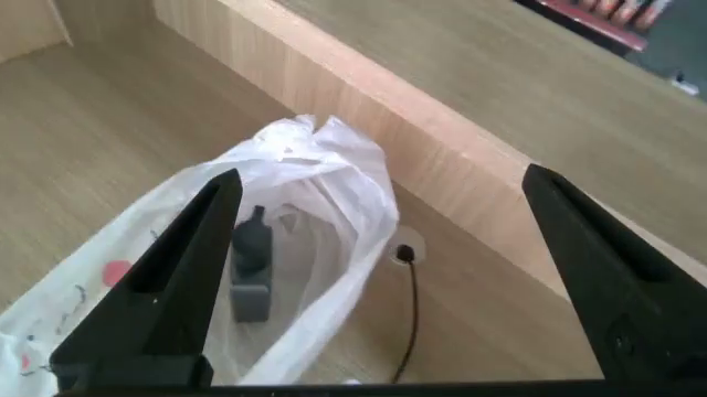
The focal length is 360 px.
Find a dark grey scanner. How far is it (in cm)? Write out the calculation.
Pixel: (251, 237)
Edges: (231, 264), (271, 264)
Apparent size = 271 − 231 = 40 px
Actual size ≈ 3.3 cm
Depth = focal length × actual size ÷ apparent size = 360 × 3.3 ÷ 40 = 29.7 cm
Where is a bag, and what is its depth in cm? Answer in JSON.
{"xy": [315, 178], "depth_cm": 37.2}
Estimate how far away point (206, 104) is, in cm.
51.6
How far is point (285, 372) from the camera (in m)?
0.249
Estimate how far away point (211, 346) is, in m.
0.352
